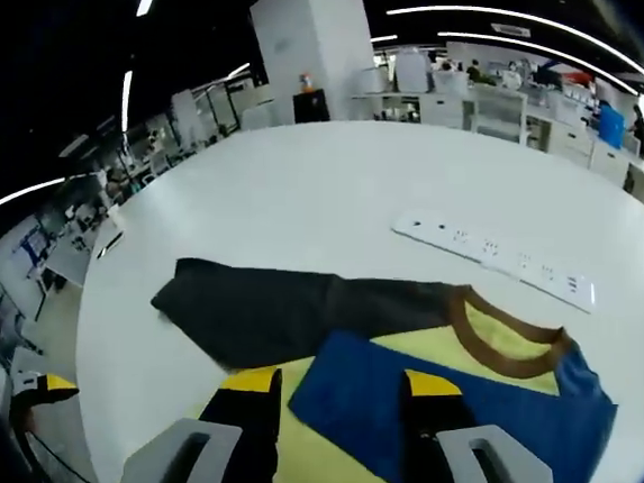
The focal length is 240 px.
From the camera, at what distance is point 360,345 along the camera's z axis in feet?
0.61

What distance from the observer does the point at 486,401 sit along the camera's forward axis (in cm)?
11.6

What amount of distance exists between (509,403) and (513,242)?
21.0cm

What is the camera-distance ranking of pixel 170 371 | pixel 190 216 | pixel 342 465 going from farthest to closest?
pixel 190 216
pixel 170 371
pixel 342 465

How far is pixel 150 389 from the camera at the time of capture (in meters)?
0.18

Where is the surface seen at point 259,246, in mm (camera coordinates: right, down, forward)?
(-92, 7, 340)

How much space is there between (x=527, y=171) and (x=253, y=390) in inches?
24.21

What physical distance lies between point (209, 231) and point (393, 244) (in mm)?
329

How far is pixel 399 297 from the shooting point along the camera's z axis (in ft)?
0.72

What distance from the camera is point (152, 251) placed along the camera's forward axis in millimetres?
428

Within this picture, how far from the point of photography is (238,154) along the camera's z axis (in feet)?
2.88

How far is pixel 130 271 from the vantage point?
391 millimetres

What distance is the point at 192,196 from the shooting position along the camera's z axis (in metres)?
0.63

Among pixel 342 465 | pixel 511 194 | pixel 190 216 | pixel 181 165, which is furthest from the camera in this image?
pixel 181 165

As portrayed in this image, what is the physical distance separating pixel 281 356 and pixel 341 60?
8.883 ft

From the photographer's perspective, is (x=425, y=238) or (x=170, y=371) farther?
(x=425, y=238)

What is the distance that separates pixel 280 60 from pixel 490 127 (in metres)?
2.26

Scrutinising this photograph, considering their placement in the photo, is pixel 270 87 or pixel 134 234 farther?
pixel 270 87

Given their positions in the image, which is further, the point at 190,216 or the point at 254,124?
the point at 254,124

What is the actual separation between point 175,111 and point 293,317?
18.167ft

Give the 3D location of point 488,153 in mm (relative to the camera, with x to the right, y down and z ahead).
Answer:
(413, -234, 467)

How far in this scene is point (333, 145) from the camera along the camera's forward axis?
66.5cm

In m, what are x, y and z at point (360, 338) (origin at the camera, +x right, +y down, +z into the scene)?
(0.033, 0.084, 0.192)
